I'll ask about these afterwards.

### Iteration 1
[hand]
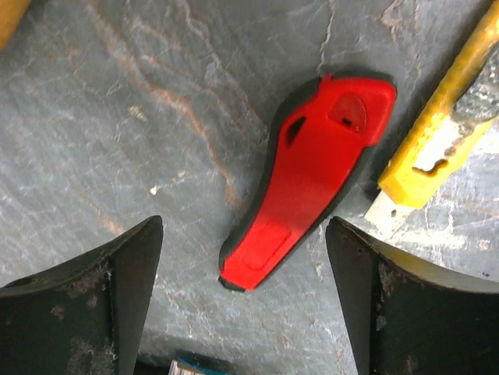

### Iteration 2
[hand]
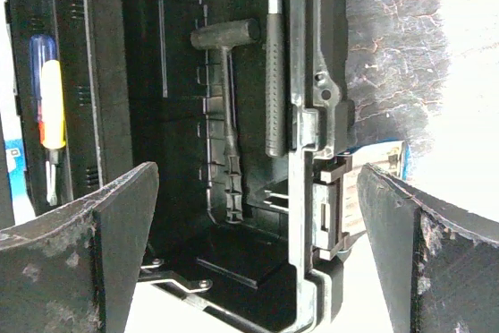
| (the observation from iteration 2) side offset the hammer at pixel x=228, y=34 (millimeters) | left 26 |
